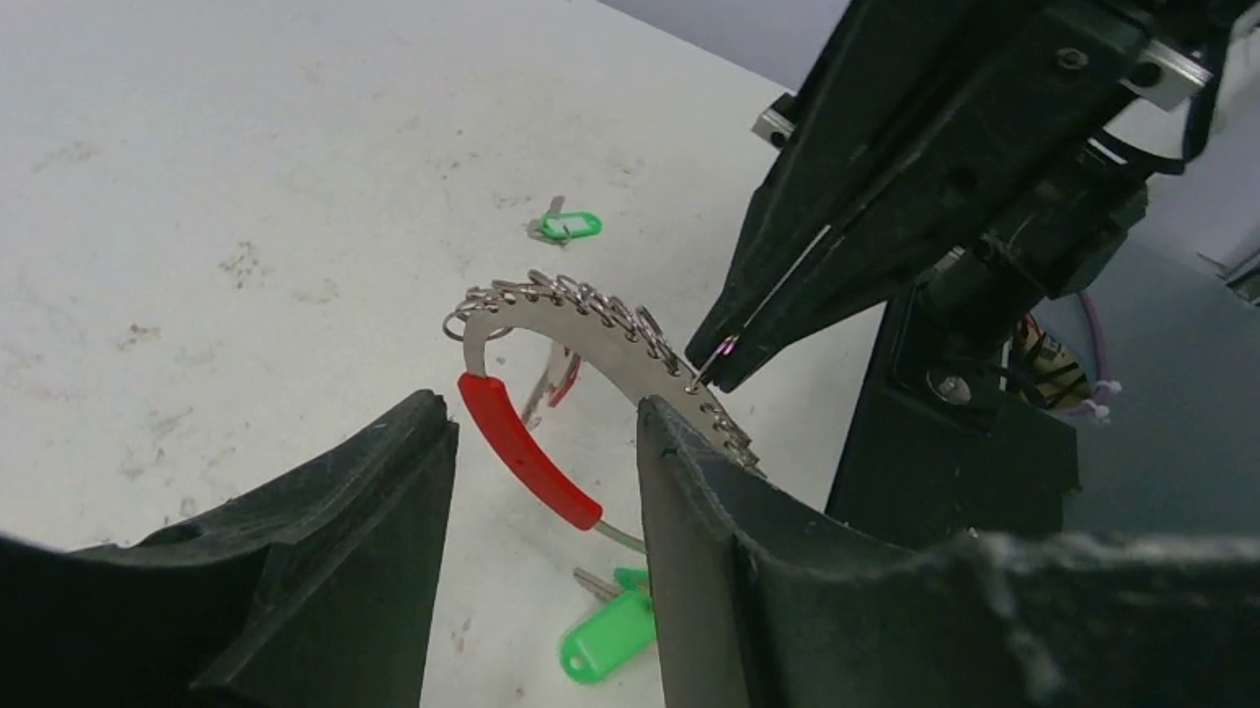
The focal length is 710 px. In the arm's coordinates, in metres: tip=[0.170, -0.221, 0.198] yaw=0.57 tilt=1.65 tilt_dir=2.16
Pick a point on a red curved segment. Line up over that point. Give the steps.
Red curved segment: pixel (545, 480)
Where the gripper would land: (443, 683)
Error right in the picture ≈ 0.022 m
Error up in the picture ≈ 0.045 m
Picture right, in the arm's axes = (cos(yaw), sin(yaw)) = (cos(0.57), sin(0.57)) = (0.842, 0.540)
Picture up, in the arm's axes = (-sin(yaw), cos(yaw)) = (-0.540, 0.842)
Move = error right · picture right + error up · picture up = 0.022 · (0.842, 0.540) + 0.045 · (-0.540, 0.842) = (-0.006, 0.050) m
Target = tip + move = (0.170, -0.221) + (-0.006, 0.050) = (0.164, -0.171) m
Length of the move = √((-0.006)² + 0.050²) = 0.050 m
Lined up before the move (within 0.02 m)? 0.050 ≥ 0.02, so no
